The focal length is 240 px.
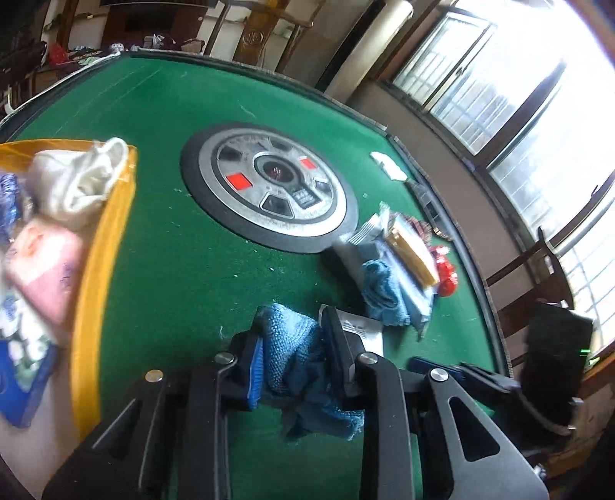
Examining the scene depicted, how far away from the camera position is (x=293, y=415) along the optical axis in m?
0.082

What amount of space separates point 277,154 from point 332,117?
0.272 m

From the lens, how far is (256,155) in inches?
10.06

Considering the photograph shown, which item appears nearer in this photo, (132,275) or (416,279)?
(132,275)

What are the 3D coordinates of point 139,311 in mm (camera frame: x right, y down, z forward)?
(-98, 36, 122)

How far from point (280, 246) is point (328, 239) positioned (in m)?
0.054

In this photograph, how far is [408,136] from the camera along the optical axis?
1.331m

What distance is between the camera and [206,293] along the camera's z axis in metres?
0.151

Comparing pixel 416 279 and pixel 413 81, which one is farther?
pixel 413 81

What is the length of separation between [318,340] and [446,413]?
2.57 inches

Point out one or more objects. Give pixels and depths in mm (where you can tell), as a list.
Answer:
- pink pack [42, 265]
- white cloth [81, 181]
- yellow bin [100, 262]: 98 mm
- blue microfibre cloth [286, 350]: 92 mm
- green felt table [165, 269]: 145 mm
- round panel [269, 185]: 236 mm

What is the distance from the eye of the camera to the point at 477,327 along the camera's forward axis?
286 millimetres

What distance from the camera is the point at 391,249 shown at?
21.2cm

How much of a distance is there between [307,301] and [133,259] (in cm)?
13.4

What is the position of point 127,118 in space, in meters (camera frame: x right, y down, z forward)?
(-0.207, -0.167, 0.201)

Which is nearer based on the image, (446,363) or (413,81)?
(446,363)

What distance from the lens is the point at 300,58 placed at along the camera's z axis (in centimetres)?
157.2

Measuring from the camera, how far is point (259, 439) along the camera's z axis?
0.365 ft
